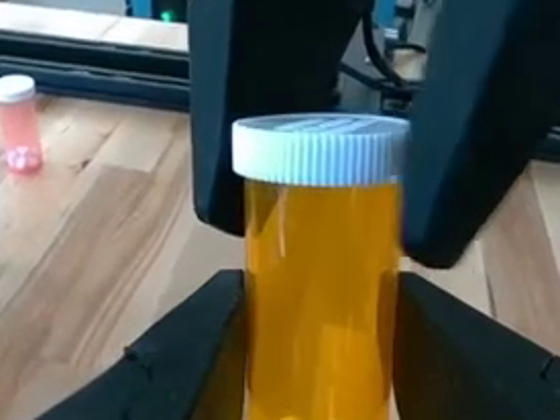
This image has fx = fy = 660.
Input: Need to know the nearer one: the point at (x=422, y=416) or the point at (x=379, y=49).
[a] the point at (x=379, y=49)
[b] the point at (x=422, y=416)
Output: b
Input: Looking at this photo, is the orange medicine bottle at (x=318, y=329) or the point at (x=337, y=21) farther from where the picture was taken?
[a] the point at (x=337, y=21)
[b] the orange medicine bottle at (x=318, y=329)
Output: a
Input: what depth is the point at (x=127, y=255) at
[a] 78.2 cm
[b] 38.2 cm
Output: b
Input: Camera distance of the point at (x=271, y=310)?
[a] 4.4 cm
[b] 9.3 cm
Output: b
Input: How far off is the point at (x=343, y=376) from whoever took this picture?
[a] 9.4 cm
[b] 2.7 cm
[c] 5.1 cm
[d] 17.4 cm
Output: a
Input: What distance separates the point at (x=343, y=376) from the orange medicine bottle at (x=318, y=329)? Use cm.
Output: 0.8 cm
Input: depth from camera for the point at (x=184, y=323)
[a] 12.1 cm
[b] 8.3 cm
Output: b
